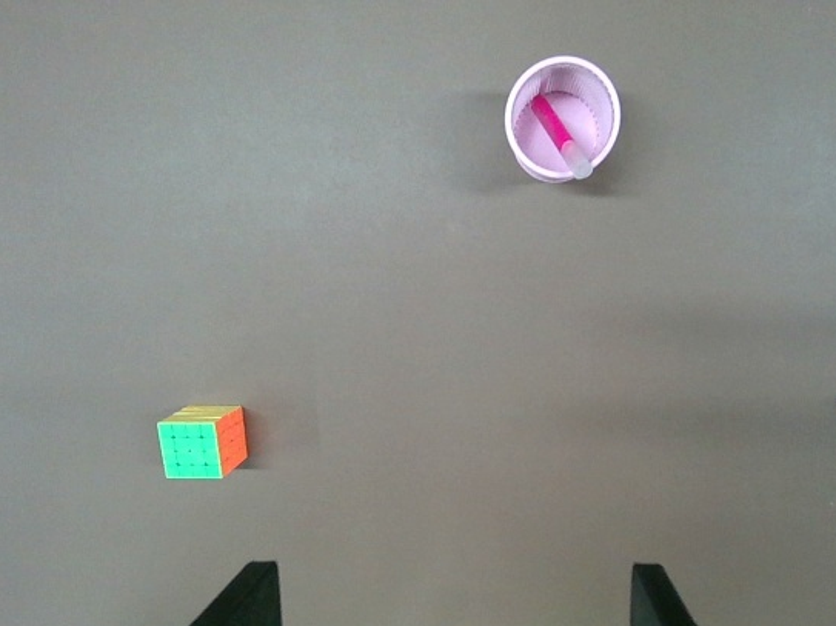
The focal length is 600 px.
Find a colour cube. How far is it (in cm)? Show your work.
Position in the image: (203, 439)
Endpoints: (202, 406), (202, 477)
Size in pixels = 477 - 406 = 71 px
Actual size ≈ 7.4 cm
Distance from the camera = focal length * actual size / size in pixels = 600 * 7.4 / 71 = 62.5 cm
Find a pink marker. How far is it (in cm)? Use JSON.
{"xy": [570, 149], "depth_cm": 47.0}
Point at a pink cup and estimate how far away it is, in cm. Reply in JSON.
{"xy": [576, 88], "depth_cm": 51.8}
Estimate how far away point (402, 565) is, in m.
0.673
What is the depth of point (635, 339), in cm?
59.8
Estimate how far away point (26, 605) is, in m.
0.710
